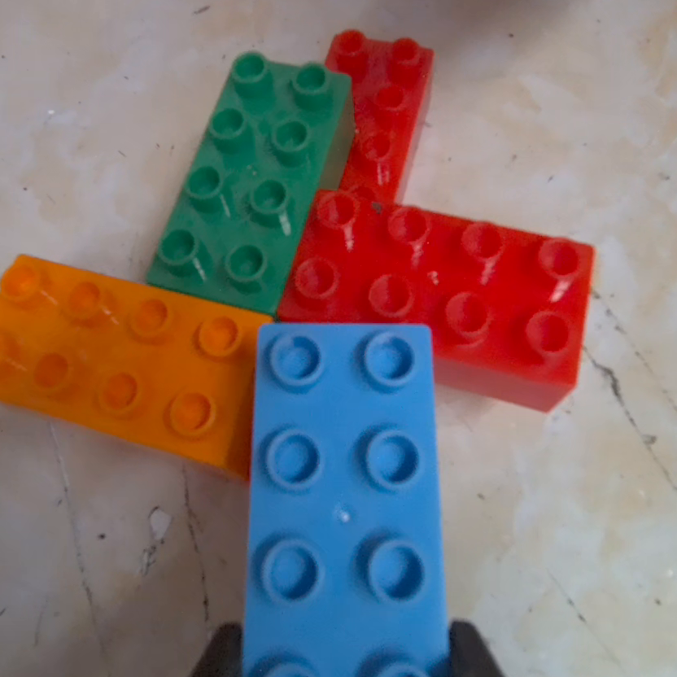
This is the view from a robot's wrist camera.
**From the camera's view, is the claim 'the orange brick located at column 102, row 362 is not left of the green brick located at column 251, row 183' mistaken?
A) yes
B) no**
A)

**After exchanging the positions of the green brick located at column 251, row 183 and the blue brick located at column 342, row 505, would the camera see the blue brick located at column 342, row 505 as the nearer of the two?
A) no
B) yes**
A)

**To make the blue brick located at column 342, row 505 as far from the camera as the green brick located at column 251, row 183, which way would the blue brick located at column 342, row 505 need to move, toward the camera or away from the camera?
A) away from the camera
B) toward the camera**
A)

